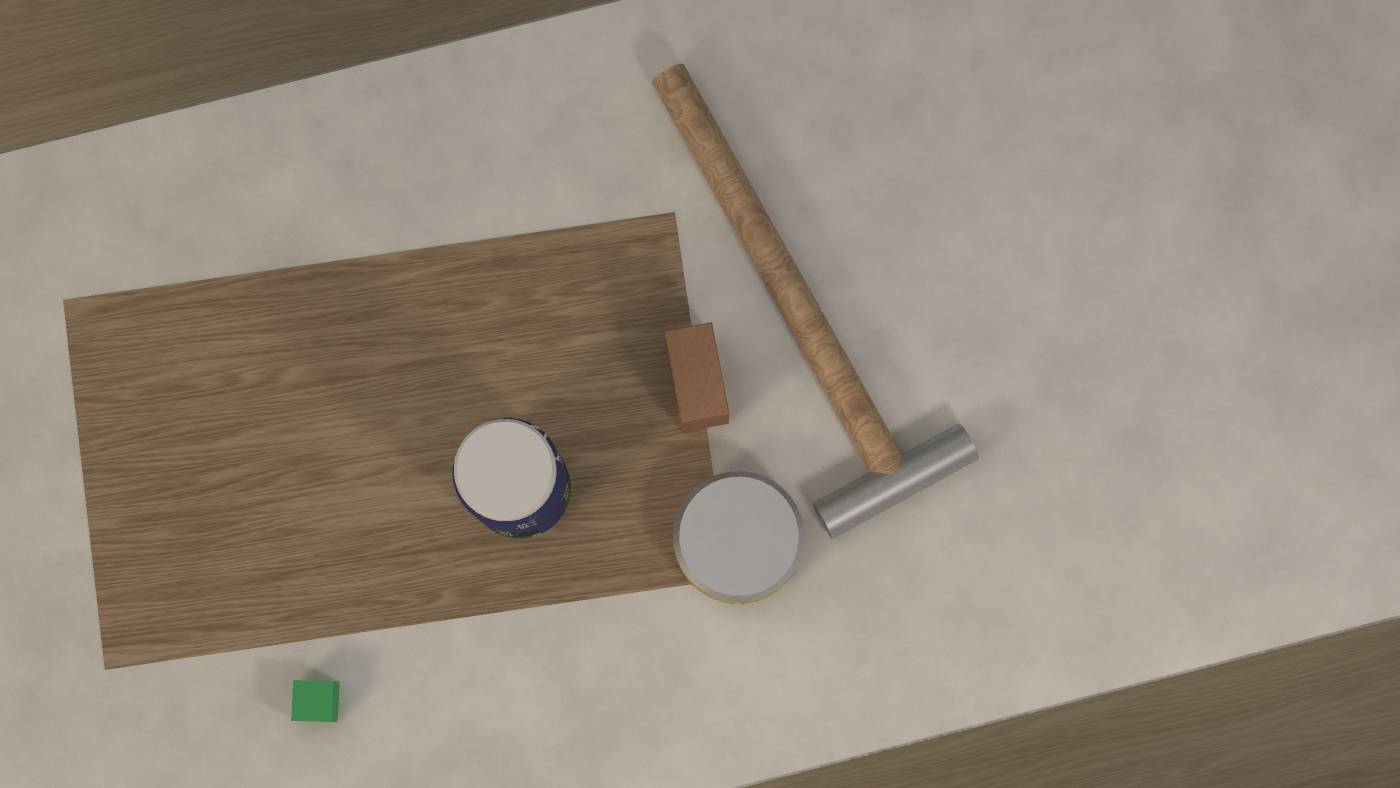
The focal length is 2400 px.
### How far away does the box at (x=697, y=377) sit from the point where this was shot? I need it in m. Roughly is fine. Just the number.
1.5

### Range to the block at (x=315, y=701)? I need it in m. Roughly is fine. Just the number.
1.5

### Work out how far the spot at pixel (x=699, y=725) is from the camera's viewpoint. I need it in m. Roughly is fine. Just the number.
1.6

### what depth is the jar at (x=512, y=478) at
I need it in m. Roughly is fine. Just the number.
1.5

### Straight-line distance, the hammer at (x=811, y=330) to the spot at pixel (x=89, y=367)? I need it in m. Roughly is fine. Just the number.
0.5

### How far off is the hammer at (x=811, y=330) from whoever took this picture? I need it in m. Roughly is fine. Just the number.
1.6

